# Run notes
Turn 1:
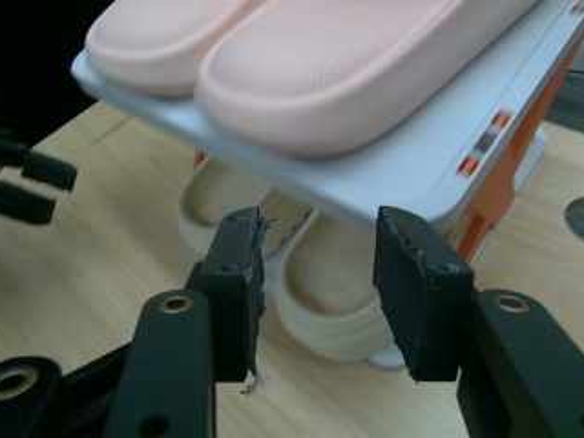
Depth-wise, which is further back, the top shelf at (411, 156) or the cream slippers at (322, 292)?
the cream slippers

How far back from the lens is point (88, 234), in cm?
38.9 cm

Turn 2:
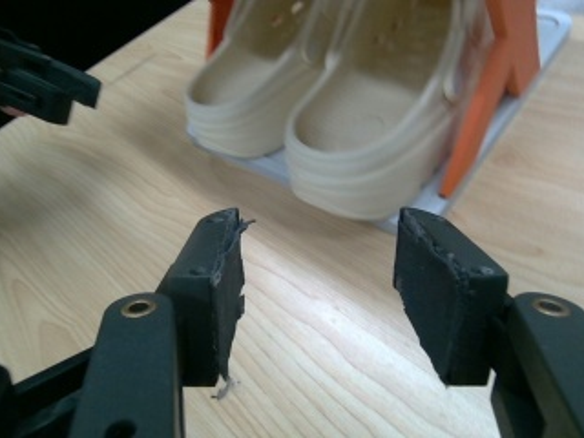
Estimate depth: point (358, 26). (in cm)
26.5 cm

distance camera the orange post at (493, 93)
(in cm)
22.8 cm

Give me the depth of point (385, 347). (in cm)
20.9 cm

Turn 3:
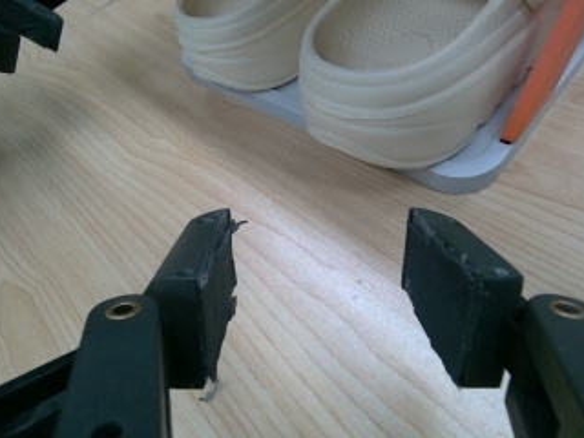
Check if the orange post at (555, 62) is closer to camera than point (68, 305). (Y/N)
Y

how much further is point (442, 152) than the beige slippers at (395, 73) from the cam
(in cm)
2.8 cm

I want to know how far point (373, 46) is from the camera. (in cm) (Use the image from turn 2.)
27.3 cm

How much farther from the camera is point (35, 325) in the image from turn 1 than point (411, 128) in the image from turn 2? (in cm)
12.1 cm

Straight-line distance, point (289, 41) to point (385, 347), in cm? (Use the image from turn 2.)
26.9 cm

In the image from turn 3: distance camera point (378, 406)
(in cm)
14.9 cm

